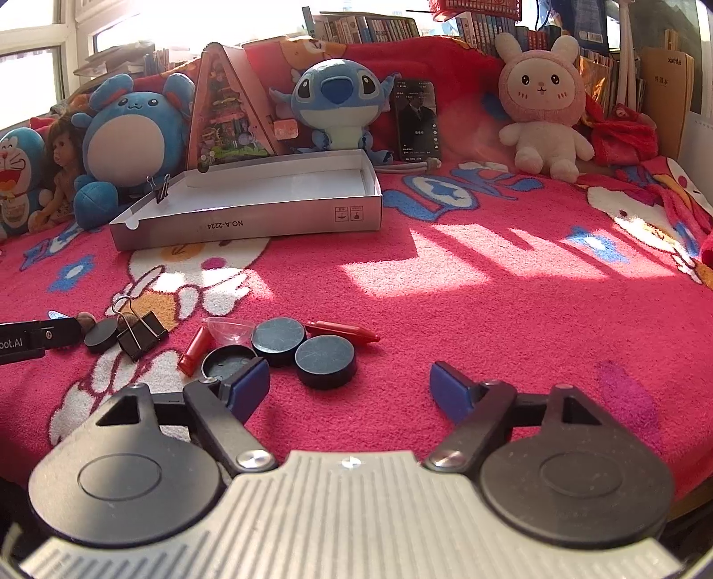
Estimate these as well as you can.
**Question:** Please tell me whether pixel (558, 358) or pixel (604, 153) is farther from the camera.
**Answer:** pixel (604, 153)

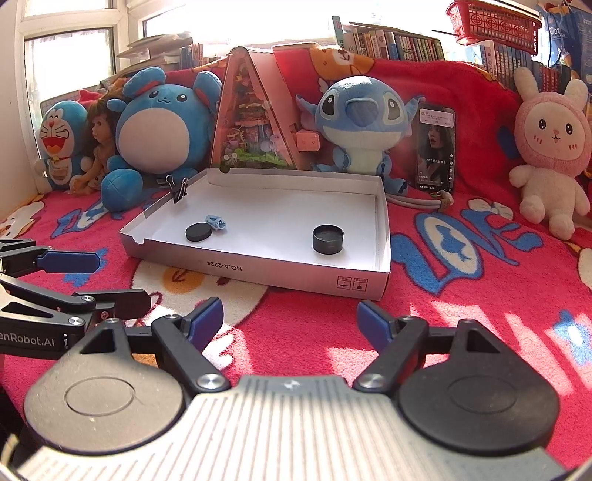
**Question:** Please tell me whether pixel (141, 31) or pixel (155, 100) is farther from the camera.
**Answer:** pixel (141, 31)

